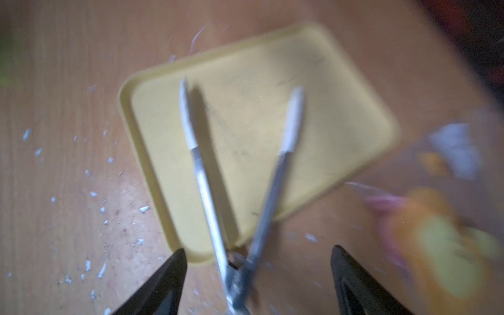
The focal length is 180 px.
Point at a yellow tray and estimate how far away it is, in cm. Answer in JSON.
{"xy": [244, 77], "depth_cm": 25.6}
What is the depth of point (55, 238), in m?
0.17
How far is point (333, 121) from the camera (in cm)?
25.2
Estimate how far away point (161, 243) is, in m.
0.18
